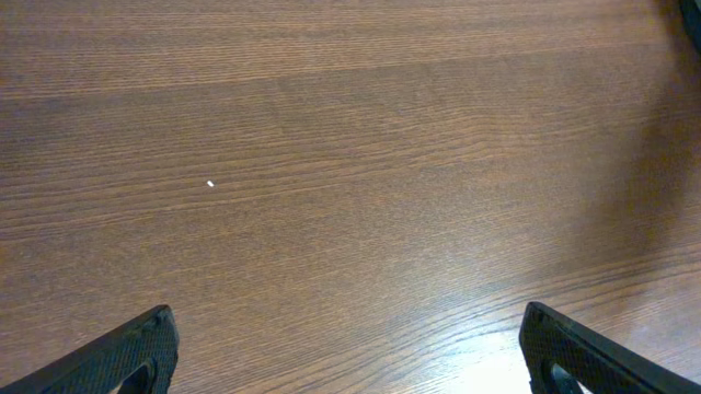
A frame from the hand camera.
Input: Give me the range from the camera to the point at (241, 135). No need to be exact.
Output: The point at (241, 135) has a depth from the camera of 30 cm.
Input: What's the depth of the point at (20, 362) in this frame? No need to be exact.
Output: The camera's distance to the point at (20, 362) comes out to 24 cm.
Input: how far away is the point at (619, 250) from the camera in this shot
No need to be exact.
Output: The camera is separated from the point at (619, 250) by 37 cm.
